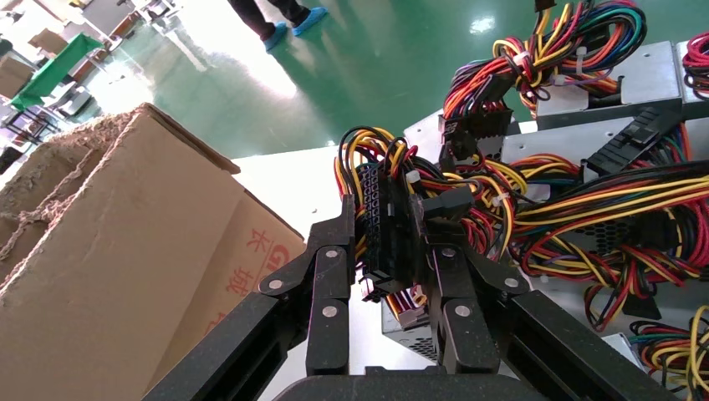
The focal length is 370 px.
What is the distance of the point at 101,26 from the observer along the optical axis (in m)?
5.564

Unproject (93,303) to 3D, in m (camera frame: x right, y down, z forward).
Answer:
(-0.216, 0.081, 0.294)

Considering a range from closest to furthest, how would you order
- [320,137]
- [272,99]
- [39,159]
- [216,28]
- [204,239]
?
[204,239]
[39,159]
[320,137]
[272,99]
[216,28]

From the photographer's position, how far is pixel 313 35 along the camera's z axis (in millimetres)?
2614

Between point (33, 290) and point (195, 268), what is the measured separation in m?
0.128

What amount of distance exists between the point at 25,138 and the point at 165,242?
6.631m

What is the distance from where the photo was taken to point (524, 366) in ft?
0.300

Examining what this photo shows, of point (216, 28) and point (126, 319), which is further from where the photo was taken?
point (216, 28)

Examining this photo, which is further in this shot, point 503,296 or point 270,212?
point 270,212

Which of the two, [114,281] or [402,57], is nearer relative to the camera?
[114,281]

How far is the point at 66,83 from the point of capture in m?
5.005

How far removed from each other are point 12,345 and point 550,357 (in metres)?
0.339

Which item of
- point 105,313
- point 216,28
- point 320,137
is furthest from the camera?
point 216,28

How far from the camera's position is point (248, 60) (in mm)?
2970

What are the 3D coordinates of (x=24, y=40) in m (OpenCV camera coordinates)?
(-4.090, -2.016, 4.448)

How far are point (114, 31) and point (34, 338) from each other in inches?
280.58

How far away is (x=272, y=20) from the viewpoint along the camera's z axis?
305.0cm

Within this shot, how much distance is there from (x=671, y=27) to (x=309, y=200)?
144.2cm

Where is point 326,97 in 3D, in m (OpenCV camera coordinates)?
(-0.178, -0.609, 2.067)

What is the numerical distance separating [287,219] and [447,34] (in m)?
1.611

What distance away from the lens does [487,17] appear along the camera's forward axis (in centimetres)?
174.1

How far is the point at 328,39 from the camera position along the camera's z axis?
2.457 meters

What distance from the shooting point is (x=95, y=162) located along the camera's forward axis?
1.430 feet
